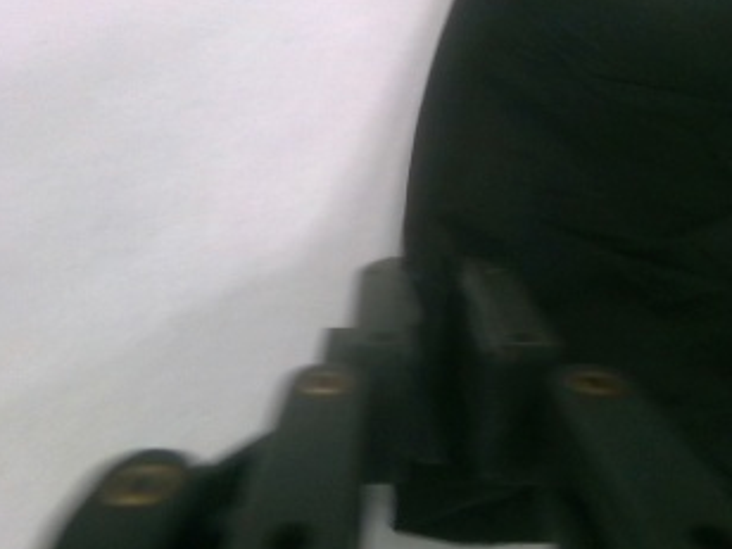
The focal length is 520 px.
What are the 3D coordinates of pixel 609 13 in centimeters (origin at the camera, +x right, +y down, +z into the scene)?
(8.9, -9.6, 18.4)

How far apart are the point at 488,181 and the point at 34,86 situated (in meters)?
0.117

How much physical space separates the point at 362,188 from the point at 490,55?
68 mm

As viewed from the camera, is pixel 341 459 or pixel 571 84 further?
pixel 571 84

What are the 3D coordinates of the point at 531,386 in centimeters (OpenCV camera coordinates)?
(2.4, 1.6, 7.3)

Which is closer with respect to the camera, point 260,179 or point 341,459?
point 341,459

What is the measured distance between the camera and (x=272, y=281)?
0.123 metres

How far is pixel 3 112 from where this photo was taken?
4.83 inches

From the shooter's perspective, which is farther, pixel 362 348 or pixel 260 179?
pixel 260 179

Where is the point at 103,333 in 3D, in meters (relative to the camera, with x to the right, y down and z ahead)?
(-0.056, 0.013, 0.110)

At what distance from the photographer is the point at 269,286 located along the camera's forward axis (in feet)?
0.403

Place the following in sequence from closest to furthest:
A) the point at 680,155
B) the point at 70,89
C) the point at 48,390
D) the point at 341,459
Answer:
1. the point at 341,459
2. the point at 48,390
3. the point at 70,89
4. the point at 680,155

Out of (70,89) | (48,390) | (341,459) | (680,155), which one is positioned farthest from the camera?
(680,155)

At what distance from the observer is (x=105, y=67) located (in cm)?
13.3

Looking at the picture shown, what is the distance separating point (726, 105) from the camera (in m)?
0.181

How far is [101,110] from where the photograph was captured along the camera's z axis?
12.9cm

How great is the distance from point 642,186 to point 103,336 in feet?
0.513

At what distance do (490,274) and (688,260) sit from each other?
88mm

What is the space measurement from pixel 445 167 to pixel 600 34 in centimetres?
9.4

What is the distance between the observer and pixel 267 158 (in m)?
0.135

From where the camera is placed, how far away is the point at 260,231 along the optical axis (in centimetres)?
12.7

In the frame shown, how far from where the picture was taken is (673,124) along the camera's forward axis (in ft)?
0.566

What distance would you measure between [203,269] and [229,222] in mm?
14
